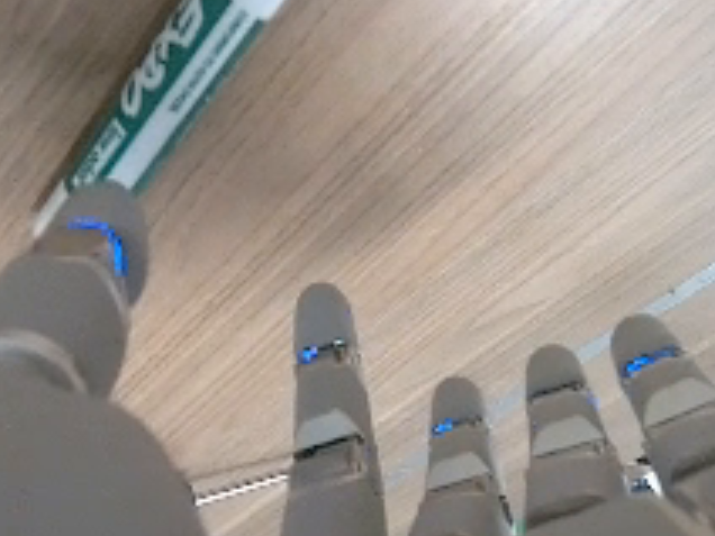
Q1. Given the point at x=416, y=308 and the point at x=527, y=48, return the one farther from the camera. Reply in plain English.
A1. Comparing the point at x=527, y=48 and the point at x=416, y=308, the more distant object is the point at x=416, y=308.

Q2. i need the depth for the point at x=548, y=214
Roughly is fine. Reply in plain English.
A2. The point at x=548, y=214 has a depth from the camera of 301 mm.

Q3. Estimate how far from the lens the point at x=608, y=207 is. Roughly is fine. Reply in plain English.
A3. The camera depth at the point at x=608, y=207 is 314 mm.

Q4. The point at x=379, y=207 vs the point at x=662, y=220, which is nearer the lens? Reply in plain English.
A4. Of the point at x=379, y=207 and the point at x=662, y=220, the one in front from the camera's view is the point at x=379, y=207.

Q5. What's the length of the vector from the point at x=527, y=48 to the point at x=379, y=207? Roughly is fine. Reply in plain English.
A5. Taking depth into account, the point at x=527, y=48 and the point at x=379, y=207 are 63 mm apart.

